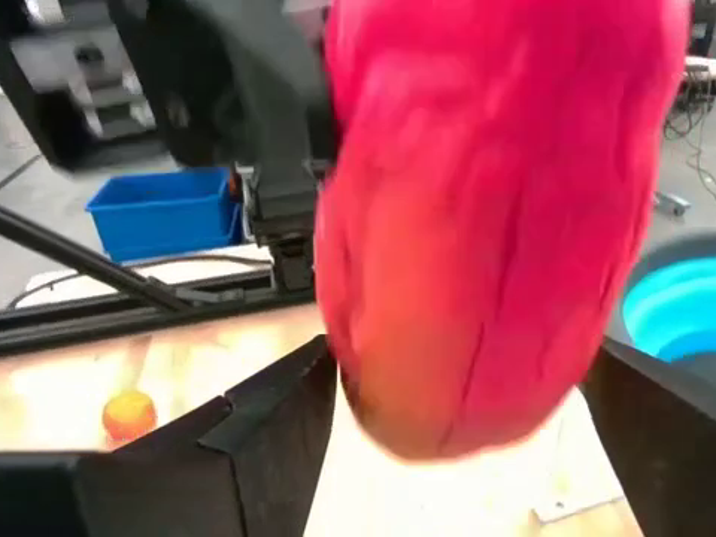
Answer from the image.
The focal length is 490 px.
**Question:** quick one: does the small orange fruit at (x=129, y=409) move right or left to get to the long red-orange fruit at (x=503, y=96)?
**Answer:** right

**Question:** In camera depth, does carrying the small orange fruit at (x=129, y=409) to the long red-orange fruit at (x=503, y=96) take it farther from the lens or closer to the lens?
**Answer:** closer

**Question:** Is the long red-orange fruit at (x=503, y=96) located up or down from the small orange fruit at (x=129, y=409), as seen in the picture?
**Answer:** up

